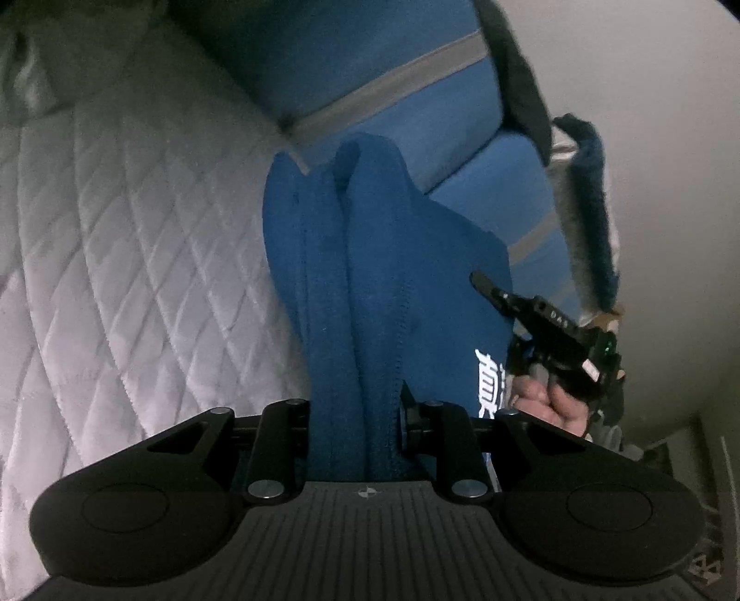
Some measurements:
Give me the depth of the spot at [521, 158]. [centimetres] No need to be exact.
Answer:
about 50 cm
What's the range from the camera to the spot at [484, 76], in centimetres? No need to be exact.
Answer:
about 39 cm
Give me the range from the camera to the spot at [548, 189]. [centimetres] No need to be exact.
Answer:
about 55 cm
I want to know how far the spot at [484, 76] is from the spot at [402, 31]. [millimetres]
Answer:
about 151 mm
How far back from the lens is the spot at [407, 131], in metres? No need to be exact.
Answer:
about 0.41 m
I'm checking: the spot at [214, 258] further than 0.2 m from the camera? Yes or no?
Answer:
yes
